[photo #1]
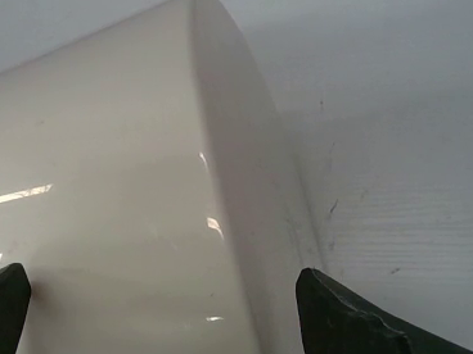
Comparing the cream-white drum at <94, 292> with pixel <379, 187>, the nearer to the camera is the cream-white drum at <94, 292>.
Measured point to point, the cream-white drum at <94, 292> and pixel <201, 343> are 3.3 centimeters apart.
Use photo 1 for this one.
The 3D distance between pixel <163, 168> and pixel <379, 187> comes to 25.9 centimeters.
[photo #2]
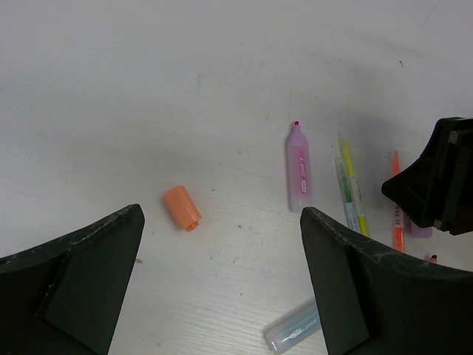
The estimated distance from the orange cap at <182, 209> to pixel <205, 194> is 3.4 centimeters.
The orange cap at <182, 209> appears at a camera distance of 28.2 centimeters.
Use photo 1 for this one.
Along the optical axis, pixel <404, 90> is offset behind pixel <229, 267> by 24.7 centimeters.
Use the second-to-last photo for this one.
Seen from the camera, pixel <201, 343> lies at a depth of 12.9 centimeters.
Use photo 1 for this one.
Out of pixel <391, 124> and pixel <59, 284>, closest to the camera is pixel <59, 284>.
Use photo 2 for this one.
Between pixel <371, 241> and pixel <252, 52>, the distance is 30.7 centimeters.
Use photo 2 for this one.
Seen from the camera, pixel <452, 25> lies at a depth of 41.4 centimeters.
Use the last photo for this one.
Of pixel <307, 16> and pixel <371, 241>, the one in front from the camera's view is pixel <371, 241>.
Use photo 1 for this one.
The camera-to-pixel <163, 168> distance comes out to 13.9 centimeters.
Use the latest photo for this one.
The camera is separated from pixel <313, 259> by 12.9 centimeters.
